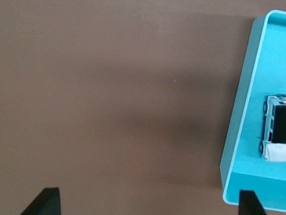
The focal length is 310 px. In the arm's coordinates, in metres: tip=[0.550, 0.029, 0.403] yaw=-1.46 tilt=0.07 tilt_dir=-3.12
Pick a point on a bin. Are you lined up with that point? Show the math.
Bin: at (237, 125)
Where the gripper would land: (165, 78)
Gap right in the picture: about 0.119 m
Gap up in the picture: about -0.069 m
Picture right, in the arm's axes = (cos(yaw), sin(yaw)) = (cos(-1.46), sin(-1.46)) = (0.111, -0.994)
Picture up, in the arm's axes = (-sin(yaw), cos(yaw)) = (0.994, 0.111)
Move = gap right * picture right + gap up * picture up = 0.119 * (0.111, -0.994) + (-0.069) * (0.994, 0.111) = (-0.055, -0.126) m
New position = tip + move = (0.550, 0.029) + (-0.055, -0.126) = (0.495, -0.097) m
Length of the move = sqrt((-0.055)^2 + (-0.126)^2) = 0.137 m
Lined up (within 0.02 m)? 0.137 >= 0.02, so no
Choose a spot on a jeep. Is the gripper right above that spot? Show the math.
Jeep: at (280, 127)
Where the gripper would land: (165, 78)
Gap right in the picture: about 0.200 m
Gap up in the picture: about -0.082 m
Picture right, in the arm's axes = (cos(yaw), sin(yaw)) = (cos(-1.46), sin(-1.46)) = (0.111, -0.994)
Picture up, in the arm's axes = (-sin(yaw), cos(yaw)) = (0.994, 0.111)
Move = gap right * picture right + gap up * picture up = 0.200 * (0.111, -0.994) + (-0.082) * (0.994, 0.111) = (-0.059, -0.208) m
New position = tip + move = (0.550, 0.029) + (-0.059, -0.208) = (0.491, -0.179) m
Length of the move = sqrt((-0.059)^2 + (-0.208)^2) = 0.216 m
Lined up (within 0.02 m)? 0.216 >= 0.02, so no
